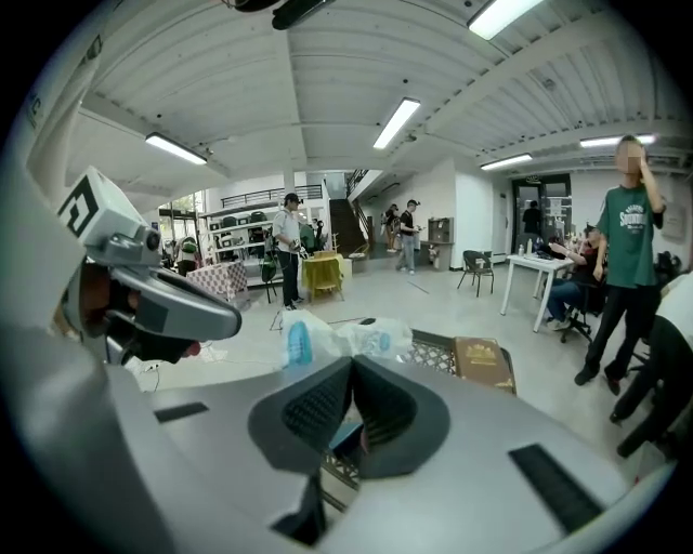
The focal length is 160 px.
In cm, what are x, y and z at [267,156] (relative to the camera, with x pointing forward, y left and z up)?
(282.8, 180.7, 255.9)

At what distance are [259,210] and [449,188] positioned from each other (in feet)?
14.83

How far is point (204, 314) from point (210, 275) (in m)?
2.91

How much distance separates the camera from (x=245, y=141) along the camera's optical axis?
2.08 metres

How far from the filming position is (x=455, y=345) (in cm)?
47.8

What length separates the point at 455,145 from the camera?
8.374ft

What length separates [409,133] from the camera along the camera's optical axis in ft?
7.75

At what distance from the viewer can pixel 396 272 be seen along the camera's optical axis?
3.90m

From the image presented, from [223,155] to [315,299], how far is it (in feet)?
11.11

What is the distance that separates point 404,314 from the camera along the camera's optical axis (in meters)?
2.04

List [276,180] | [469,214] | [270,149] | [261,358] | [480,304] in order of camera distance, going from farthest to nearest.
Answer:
1. [276,180]
2. [469,214]
3. [270,149]
4. [480,304]
5. [261,358]

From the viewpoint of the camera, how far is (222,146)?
6.576 ft

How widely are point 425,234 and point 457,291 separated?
2.53 meters

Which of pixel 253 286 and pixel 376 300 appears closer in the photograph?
pixel 376 300

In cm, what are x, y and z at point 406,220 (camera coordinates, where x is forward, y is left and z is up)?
(346.8, -121.8, 123.9)

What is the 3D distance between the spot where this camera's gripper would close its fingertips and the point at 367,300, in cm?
247.3

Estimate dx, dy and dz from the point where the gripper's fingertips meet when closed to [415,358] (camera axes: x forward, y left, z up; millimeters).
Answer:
(408, -227, -238)

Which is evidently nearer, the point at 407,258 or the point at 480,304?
the point at 480,304

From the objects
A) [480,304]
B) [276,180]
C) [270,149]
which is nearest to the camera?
[480,304]

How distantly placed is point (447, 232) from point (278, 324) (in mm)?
4027

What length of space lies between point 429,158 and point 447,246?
7.390 ft

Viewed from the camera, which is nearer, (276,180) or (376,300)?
(376,300)

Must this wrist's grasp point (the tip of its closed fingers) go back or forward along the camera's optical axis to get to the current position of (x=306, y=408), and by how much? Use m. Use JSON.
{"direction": "back", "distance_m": 0.048}

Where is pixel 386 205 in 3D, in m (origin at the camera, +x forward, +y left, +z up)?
(6.282, -1.373, 2.864)

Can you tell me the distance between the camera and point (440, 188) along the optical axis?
3614 mm

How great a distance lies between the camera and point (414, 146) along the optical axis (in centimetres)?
279.3

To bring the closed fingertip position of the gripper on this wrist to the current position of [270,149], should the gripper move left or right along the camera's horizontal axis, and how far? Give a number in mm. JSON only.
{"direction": "left", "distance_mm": 1632}
